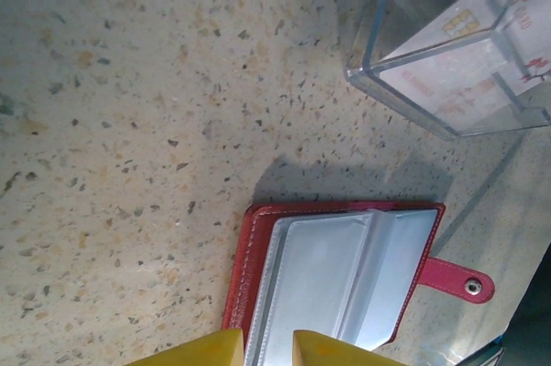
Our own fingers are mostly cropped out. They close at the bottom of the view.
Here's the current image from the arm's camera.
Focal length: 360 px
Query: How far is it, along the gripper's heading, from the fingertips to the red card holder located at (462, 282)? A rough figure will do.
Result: around 127 mm
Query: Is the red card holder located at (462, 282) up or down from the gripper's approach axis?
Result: down
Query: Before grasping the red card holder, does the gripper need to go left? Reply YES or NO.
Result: NO
